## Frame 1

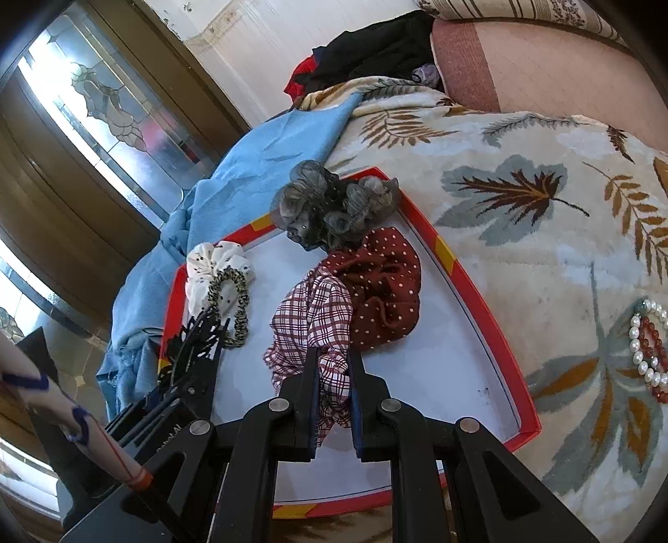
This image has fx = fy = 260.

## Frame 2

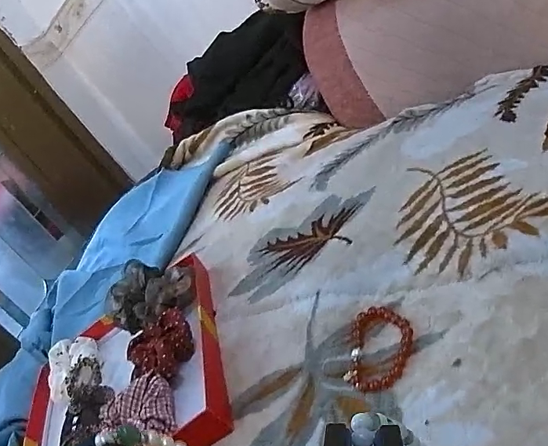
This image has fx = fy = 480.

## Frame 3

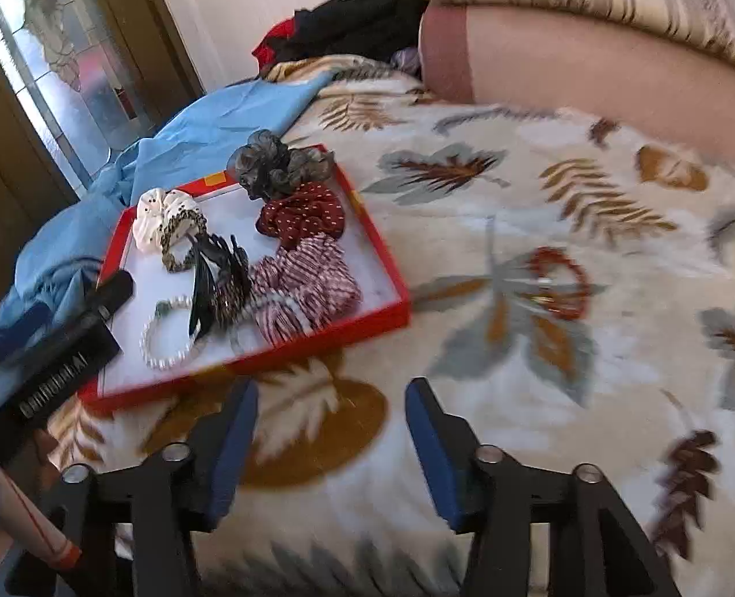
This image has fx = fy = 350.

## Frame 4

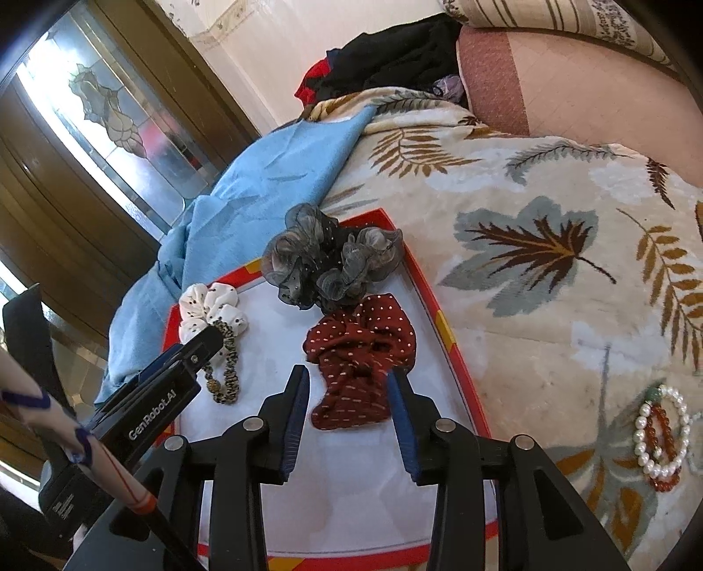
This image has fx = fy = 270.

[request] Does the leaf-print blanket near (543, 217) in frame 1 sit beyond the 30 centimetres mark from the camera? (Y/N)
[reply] N
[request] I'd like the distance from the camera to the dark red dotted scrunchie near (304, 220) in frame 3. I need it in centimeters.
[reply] roughly 28.0 centimetres
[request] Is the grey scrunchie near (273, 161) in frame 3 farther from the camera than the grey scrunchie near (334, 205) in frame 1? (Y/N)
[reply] Y
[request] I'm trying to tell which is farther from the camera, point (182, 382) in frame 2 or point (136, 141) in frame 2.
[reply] point (136, 141) in frame 2
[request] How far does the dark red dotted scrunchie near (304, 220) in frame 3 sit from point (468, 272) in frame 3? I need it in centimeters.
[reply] roughly 13.7 centimetres
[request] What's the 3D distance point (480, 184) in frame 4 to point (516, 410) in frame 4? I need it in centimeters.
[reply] roughly 22.8 centimetres
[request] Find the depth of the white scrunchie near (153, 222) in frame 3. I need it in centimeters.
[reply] roughly 31.4 centimetres
